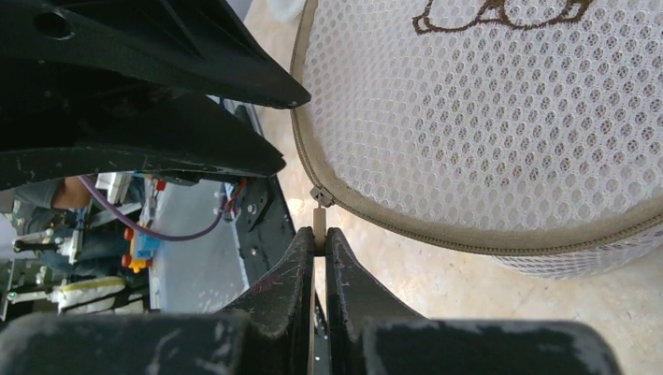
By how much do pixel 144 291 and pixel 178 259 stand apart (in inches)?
99.76

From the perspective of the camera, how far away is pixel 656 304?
17.9 centimetres

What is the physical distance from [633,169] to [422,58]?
0.07 m

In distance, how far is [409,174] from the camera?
0.451 feet

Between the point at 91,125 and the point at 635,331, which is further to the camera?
the point at 635,331

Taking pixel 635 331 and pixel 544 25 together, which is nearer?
pixel 544 25

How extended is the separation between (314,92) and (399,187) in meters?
0.05

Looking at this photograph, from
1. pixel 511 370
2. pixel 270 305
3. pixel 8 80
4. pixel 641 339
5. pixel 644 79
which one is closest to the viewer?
pixel 511 370

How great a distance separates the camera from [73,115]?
153 millimetres

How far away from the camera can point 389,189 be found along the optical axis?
0.454ft

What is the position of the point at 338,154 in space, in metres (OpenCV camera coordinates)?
(0.003, -0.012, 0.149)

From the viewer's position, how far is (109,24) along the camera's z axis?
13.4 cm

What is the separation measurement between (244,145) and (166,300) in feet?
2.48

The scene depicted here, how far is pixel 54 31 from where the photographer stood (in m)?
0.12

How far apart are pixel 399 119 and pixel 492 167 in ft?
0.12

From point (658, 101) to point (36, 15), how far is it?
0.17 metres

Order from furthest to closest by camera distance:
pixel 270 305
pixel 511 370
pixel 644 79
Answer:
pixel 644 79, pixel 270 305, pixel 511 370

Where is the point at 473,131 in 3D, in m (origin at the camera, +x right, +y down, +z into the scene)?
(0.047, -0.018, 0.132)

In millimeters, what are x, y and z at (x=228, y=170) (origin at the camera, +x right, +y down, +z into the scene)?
(-42, -7, 166)

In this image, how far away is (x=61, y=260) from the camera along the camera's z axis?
2.74 m

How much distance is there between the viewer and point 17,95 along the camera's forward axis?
5.56 inches

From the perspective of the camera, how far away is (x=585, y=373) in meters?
0.03

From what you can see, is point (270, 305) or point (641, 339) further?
point (641, 339)
